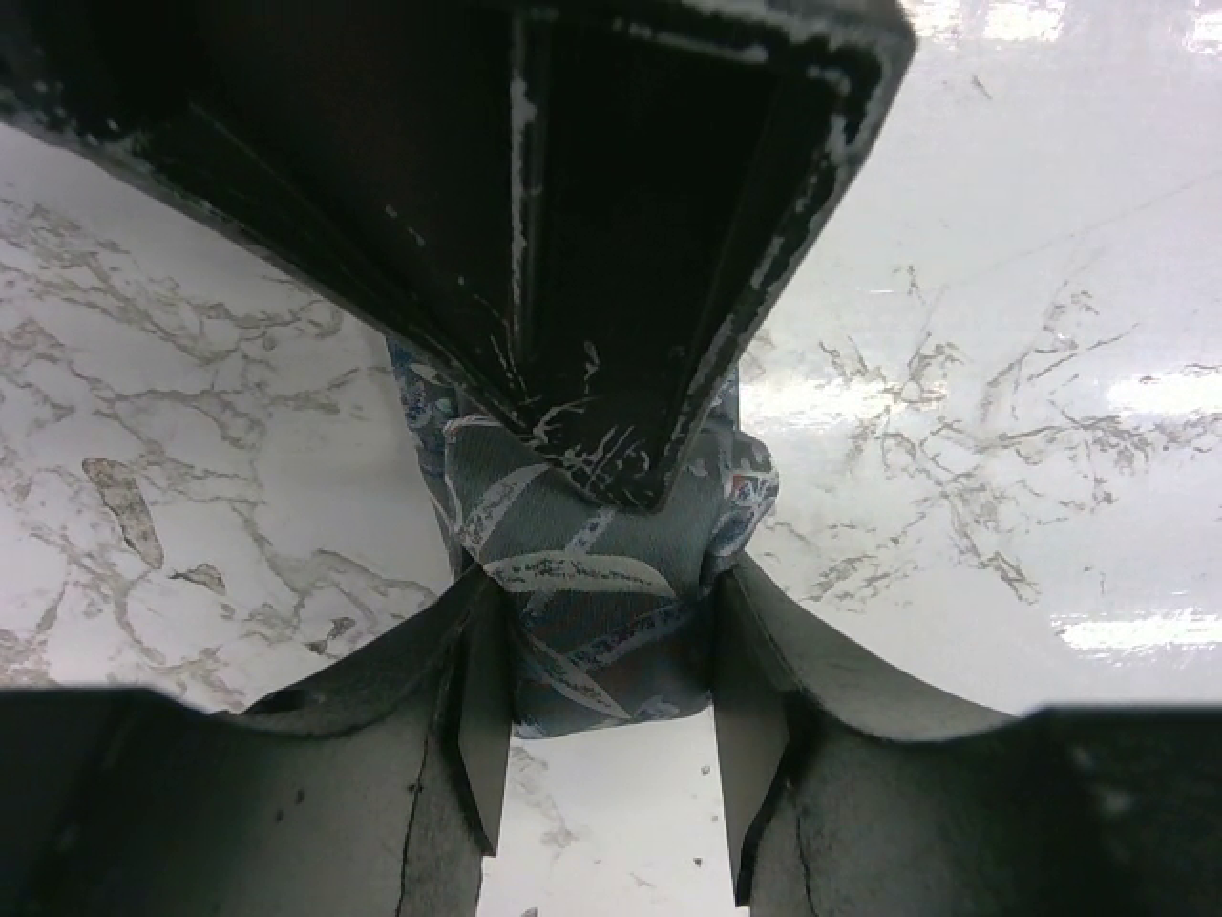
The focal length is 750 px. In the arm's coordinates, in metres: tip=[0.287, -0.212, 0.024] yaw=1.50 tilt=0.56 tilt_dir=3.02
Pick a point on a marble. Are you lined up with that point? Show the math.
Marble: pixel (982, 377)
Spot straight below the gripper: (613, 555)
Error right in the image ≈ 0.081 m
Error up in the image ≈ 0.030 m
Image right, in the arm's axes = (cos(yaw), sin(yaw)) = (cos(1.50), sin(1.50)) = (0.071, 0.997)
Image up, in the arm's axes = (-sin(yaw), cos(yaw)) = (-0.997, 0.071)
Move = error right × image right + error up × image up = 0.081 × (0.071, 0.997) + 0.030 × (-0.997, 0.071) = (-0.024, 0.083) m
New position = tip + move = (0.287, -0.212) + (-0.024, 0.083) = (0.263, -0.129) m
Length of the move = √((-0.024)² + 0.083²) = 0.086 m
Lined up (within 0.02 m)? 0.086 ≥ 0.02, so no
